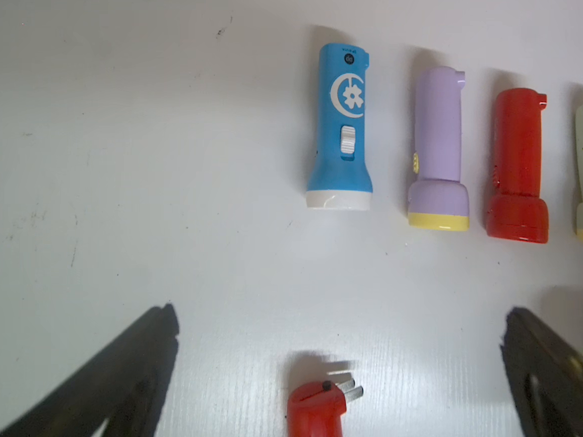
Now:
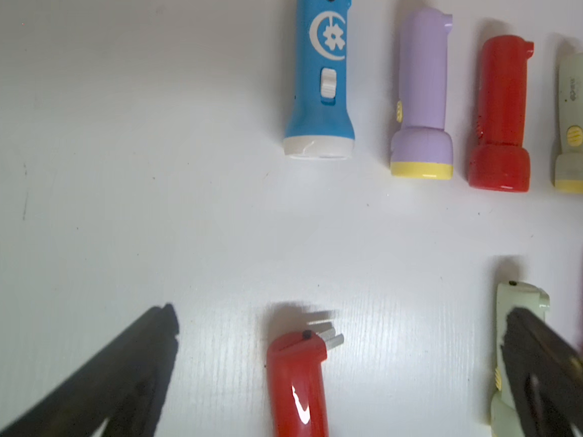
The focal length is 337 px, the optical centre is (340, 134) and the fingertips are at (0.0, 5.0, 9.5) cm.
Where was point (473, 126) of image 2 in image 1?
[490, 175]
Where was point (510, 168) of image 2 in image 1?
[528, 218]
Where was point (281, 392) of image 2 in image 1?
out of view
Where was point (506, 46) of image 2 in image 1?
[519, 98]
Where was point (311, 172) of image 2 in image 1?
[332, 223]
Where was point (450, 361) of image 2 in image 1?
[473, 418]
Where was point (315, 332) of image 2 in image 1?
[335, 383]
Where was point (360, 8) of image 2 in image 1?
[376, 67]
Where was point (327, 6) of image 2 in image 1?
[346, 69]
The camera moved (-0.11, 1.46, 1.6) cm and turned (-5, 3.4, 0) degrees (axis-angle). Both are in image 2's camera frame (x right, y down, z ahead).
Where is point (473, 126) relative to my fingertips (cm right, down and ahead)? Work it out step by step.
Match in image 1: (490, 175)
Lens distortion: small, but non-square pixels can throw off triangulation
Depth ≈ 30.0 cm
Right of the camera = (x - centre x) · depth / focal length = (473 - 340) · 30.0 / 337 = 11.8 cm
Down from the camera = (y - centre y) · depth / focal length = (126 - 134) · 30.0 / 337 = -0.7 cm
From the fingertips = (right, down, depth) - fingertips = (11.8, -0.7, 30.0) - (0.0, 5.0, 9.5) = (11.8, -5.7, 20.5) cm
Would the fingertips close on that exact spot? no
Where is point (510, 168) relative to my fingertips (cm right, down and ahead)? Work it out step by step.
Match in image 1: (528, 218)
Lens distortion: small, but non-square pixels can throw off triangulation
Depth ≈ 26.3 cm
Right of the camera ≈ 13.3 cm
Down from the camera ≈ 2.4 cm
From the fingertips = (right, down, depth) - fingertips = (13.3, 2.4, 26.3) - (0.0, 5.0, 9.5) = (13.3, -2.6, 16.8) cm
Would the fingertips close on that exact spot? no
